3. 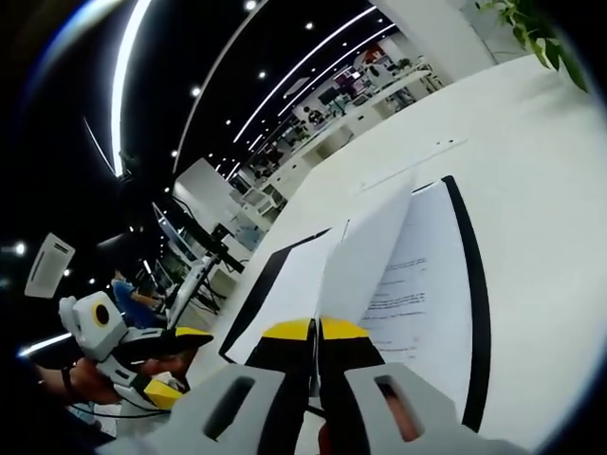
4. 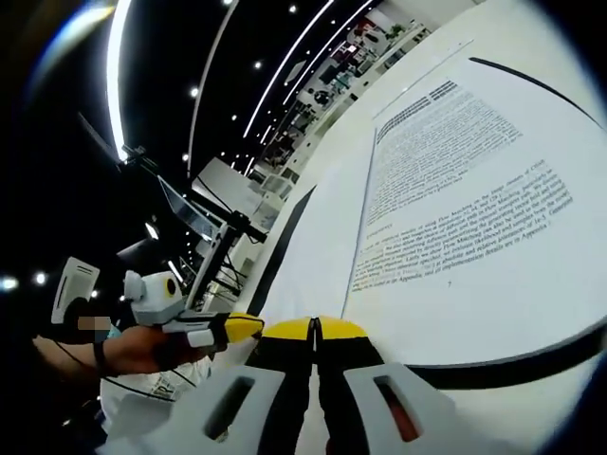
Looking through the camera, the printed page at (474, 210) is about 7 cm away.
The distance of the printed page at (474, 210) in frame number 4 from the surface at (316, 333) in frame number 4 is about 10 cm.
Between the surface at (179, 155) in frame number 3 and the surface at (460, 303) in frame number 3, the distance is 475 cm.
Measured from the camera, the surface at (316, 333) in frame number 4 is 10 cm away.
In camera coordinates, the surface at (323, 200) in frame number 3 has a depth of 59 cm.
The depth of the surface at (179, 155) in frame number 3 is 343 cm.
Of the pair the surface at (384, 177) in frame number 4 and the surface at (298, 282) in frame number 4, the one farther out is the surface at (298, 282) in frame number 4.
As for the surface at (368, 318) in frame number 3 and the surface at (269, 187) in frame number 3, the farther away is the surface at (269, 187) in frame number 3.
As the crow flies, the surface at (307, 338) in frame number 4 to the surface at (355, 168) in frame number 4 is 23 cm.
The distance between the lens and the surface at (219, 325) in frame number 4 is 21 cm.
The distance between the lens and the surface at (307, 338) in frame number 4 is 8 cm.
